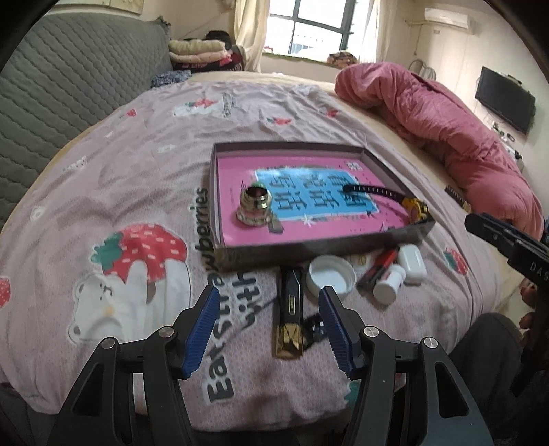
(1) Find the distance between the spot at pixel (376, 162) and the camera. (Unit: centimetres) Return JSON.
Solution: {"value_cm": 35.9}
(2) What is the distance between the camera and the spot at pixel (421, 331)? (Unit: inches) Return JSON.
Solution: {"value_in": 6.9}
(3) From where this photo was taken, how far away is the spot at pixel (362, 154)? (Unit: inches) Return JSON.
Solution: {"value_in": 15.5}
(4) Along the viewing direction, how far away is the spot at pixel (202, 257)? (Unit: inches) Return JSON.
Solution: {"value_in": 8.1}
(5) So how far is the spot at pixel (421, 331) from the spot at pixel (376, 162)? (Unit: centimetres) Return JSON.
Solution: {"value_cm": 31.3}
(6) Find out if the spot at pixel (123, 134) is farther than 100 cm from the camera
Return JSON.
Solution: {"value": false}
